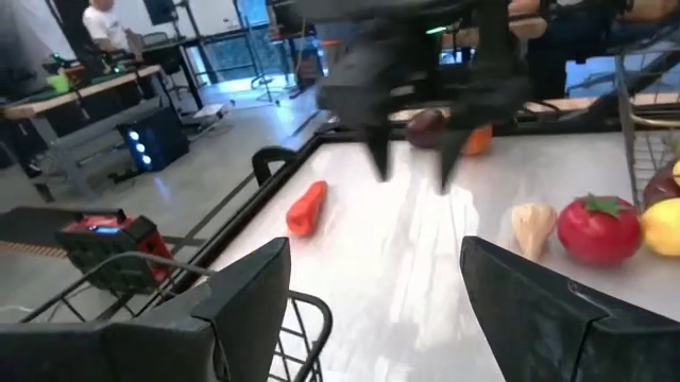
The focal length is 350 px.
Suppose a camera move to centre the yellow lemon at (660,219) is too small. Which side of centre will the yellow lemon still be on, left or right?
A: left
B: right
B
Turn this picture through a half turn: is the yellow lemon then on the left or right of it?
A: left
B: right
A
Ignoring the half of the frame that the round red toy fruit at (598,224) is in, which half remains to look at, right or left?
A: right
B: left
B
